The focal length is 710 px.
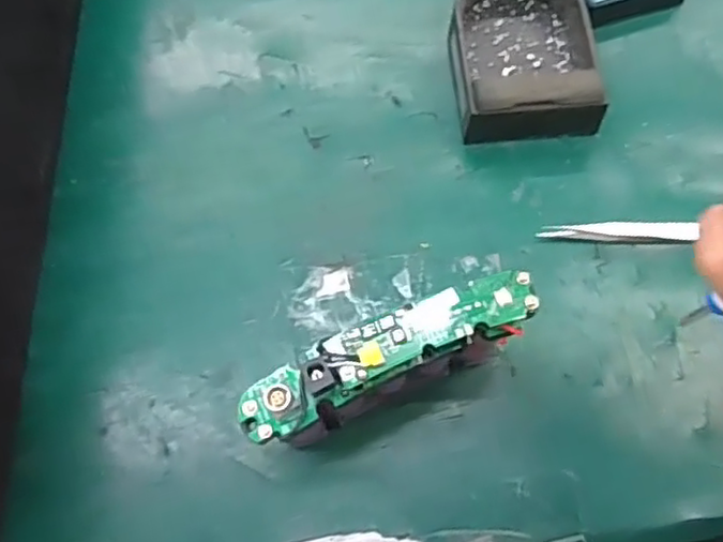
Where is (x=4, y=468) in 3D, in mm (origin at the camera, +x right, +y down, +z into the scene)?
(-157, 87, 337)

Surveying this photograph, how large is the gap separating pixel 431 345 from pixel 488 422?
10.0 cm

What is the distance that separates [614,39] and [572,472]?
255mm

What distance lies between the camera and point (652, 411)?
34.2cm

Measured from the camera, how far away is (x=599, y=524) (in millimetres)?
327

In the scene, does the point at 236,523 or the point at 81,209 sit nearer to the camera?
the point at 236,523

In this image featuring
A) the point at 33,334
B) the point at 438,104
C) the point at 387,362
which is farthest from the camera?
the point at 438,104

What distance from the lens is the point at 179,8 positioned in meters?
0.418

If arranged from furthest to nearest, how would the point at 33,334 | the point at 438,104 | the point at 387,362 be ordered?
1. the point at 438,104
2. the point at 33,334
3. the point at 387,362

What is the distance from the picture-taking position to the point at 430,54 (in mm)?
405

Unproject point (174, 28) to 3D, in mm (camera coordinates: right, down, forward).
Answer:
(-106, -139, 413)

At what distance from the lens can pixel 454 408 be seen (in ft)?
1.132

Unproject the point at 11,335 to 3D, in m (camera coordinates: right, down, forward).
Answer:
(-0.160, 0.029, 0.345)

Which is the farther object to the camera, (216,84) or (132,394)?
(216,84)

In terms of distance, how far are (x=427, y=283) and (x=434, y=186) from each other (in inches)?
2.17

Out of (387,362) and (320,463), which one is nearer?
(387,362)

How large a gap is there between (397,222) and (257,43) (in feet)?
0.444

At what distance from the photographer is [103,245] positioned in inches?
14.69

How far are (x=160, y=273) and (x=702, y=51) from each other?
13.11 inches

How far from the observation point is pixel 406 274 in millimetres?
365

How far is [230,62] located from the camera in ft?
1.331

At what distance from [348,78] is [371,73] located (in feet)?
0.043

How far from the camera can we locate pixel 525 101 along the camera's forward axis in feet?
1.171
